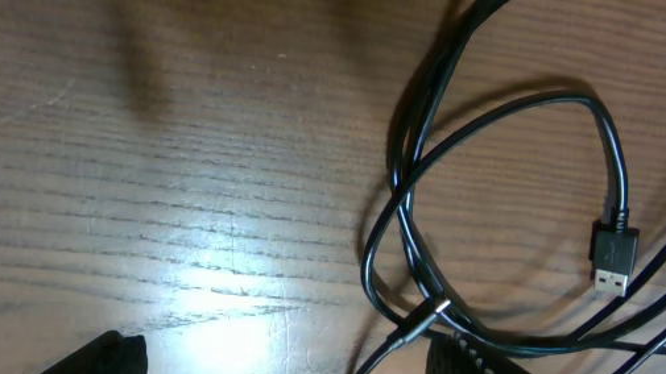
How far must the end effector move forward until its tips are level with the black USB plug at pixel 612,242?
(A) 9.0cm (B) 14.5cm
(A)

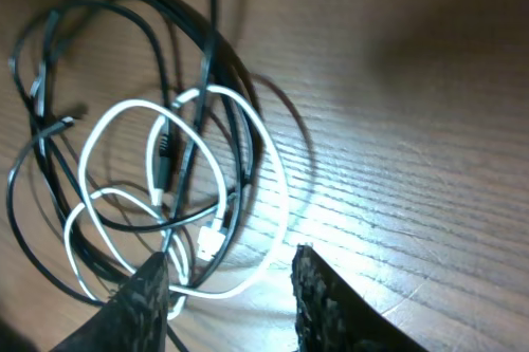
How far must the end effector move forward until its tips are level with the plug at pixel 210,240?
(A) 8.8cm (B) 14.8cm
(A)

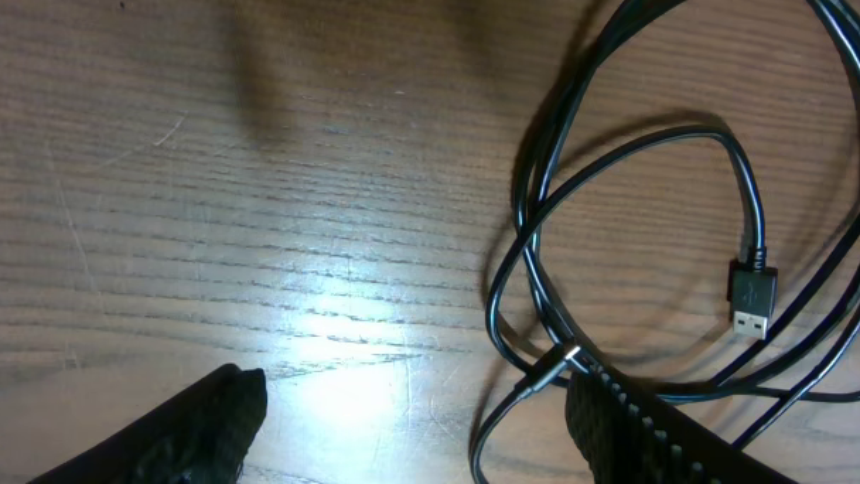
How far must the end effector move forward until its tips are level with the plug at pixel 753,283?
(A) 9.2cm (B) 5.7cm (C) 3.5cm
(A)

